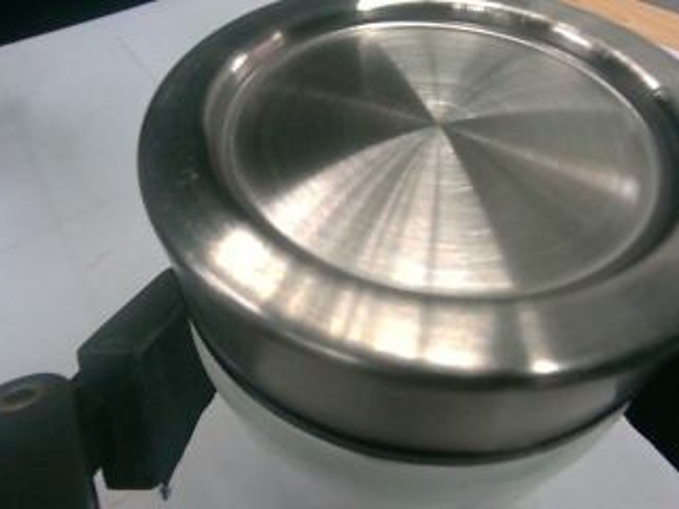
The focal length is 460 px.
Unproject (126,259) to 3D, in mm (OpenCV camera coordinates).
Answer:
(-105, 3, 232)

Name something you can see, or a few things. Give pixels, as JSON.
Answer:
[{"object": "white jar", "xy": [391, 471]}]

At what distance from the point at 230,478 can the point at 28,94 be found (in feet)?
1.064

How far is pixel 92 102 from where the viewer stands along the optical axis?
329mm

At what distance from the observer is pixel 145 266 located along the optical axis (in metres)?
0.228

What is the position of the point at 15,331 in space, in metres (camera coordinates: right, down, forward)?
(-0.144, 0.035, 0.212)

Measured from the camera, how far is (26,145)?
303 mm

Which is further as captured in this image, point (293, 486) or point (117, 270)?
point (117, 270)

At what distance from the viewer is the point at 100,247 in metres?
0.240

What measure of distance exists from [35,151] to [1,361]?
153 millimetres

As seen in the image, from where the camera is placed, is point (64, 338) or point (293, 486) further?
point (64, 338)

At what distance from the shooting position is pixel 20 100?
0.338 metres

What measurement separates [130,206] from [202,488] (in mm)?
159

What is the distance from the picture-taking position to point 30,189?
27.5cm

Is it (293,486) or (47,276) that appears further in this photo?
(47,276)

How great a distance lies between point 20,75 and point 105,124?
11.3 cm

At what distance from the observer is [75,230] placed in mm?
249

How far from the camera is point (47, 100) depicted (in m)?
0.335
